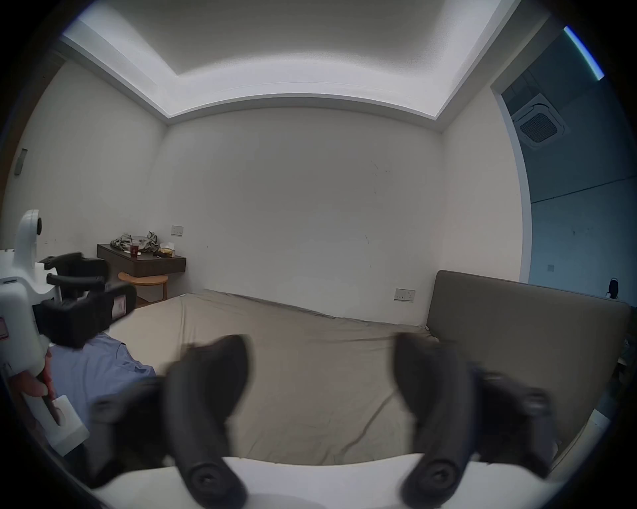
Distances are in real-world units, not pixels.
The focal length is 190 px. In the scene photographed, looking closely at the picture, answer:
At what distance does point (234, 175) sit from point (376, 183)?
125.5 cm

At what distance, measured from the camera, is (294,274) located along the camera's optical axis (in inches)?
58.81

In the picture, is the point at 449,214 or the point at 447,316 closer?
the point at 447,316

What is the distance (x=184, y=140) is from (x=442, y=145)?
2.78 meters

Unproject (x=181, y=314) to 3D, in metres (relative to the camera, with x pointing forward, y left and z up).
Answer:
(0.917, 0.832, -0.362)

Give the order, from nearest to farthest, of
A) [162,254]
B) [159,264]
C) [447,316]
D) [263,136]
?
[447,316]
[159,264]
[162,254]
[263,136]

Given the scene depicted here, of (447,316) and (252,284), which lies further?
(252,284)

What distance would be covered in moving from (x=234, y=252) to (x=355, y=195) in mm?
1121

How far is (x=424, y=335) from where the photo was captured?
122.4cm

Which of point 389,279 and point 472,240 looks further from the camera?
point 389,279

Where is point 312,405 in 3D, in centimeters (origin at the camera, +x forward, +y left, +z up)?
(49.5, 1.9, -49.8)

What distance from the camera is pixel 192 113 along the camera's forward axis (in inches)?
56.97

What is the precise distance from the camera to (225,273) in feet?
5.03

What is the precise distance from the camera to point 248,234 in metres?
1.51

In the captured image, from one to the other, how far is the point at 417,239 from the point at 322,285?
87.6 cm

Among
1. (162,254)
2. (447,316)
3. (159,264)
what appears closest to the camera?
(447,316)

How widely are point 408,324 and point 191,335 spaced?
1.58 metres

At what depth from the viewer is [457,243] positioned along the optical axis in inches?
47.43

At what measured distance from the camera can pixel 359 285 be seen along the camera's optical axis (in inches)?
57.62

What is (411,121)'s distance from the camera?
4.530ft

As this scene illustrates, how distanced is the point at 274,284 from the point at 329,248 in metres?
0.54

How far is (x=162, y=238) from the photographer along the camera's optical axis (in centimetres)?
158.2

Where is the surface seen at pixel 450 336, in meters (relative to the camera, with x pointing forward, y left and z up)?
(0.995, -0.893, -0.550)
